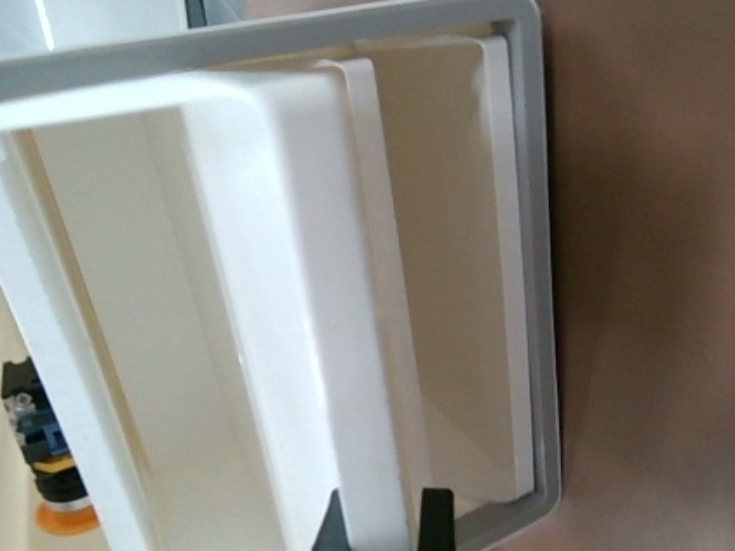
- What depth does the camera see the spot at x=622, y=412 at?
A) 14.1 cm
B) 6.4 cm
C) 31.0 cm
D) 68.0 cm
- C
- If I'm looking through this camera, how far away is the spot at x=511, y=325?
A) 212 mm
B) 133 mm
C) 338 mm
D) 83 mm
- C
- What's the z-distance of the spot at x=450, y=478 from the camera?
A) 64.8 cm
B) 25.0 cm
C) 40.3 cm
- C
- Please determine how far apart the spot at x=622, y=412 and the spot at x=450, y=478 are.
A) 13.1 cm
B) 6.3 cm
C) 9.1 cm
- A
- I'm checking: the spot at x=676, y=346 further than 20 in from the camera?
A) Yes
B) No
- B
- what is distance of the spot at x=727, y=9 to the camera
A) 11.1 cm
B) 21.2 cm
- B
